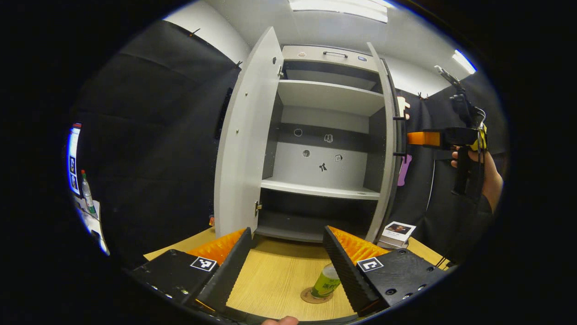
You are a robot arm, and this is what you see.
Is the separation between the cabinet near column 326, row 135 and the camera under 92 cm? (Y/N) Y
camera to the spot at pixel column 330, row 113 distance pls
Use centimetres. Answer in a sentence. In this image, the depth of the spot at pixel column 330, row 113 is roughly 72.2 cm.
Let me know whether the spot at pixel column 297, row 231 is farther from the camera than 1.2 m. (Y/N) N
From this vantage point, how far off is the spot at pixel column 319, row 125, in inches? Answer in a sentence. Seen from the camera, the spot at pixel column 319, row 125 lies at a depth of 28.8 in.
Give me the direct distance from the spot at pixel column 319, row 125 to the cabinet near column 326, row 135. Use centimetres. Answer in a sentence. The 3D distance between the spot at pixel column 319, row 125 and the cabinet near column 326, row 135 comes to 6.6 cm.
